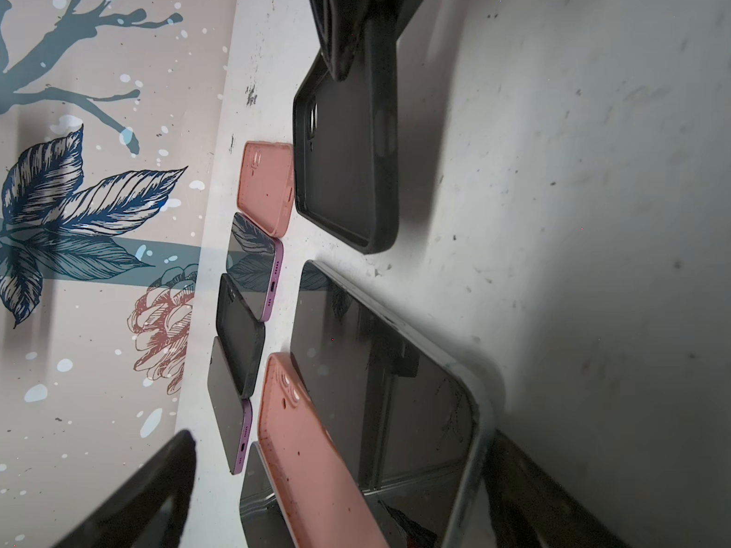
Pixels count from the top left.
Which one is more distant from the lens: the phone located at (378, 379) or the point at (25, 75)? The point at (25, 75).
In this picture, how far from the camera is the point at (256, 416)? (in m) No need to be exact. 0.28 metres.
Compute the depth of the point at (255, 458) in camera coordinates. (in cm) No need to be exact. 24 centimetres.
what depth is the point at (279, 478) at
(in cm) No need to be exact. 22 centimetres.
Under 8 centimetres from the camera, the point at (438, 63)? No.
